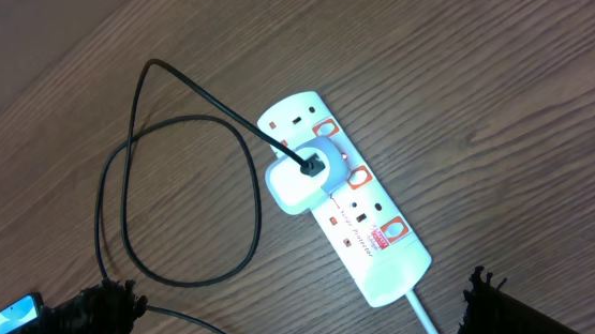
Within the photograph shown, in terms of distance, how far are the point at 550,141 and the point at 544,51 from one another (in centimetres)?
8.0

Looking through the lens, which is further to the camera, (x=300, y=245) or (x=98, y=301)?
(x=300, y=245)

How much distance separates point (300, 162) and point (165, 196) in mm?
202

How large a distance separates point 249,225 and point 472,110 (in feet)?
0.783

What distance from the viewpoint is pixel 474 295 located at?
0.092 meters

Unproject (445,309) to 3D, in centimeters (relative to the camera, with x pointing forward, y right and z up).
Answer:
(29.3, 12.7, -12.3)

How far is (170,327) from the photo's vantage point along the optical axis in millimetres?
368

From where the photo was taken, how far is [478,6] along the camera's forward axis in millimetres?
321

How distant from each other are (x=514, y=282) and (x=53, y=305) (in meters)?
0.500

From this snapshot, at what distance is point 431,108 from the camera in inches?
12.63

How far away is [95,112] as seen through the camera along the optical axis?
0.441 meters

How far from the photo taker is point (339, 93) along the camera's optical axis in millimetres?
349

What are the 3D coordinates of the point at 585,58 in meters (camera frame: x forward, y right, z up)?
(0.289, 0.243, 0.092)

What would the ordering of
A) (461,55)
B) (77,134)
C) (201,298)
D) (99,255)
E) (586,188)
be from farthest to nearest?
(77,134) > (99,255) > (201,298) > (461,55) > (586,188)

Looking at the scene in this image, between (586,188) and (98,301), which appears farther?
(586,188)

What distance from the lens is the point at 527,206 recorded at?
11.25 inches

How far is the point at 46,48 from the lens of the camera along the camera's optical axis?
458 mm

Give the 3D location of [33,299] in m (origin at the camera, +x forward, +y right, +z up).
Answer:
(0.418, -0.319, -0.161)

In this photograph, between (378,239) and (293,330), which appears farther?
(293,330)

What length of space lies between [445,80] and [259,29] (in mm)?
203

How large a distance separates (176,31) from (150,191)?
0.193m

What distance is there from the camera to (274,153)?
14.21 inches

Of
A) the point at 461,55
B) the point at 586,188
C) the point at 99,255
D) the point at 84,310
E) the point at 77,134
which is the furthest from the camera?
the point at 77,134
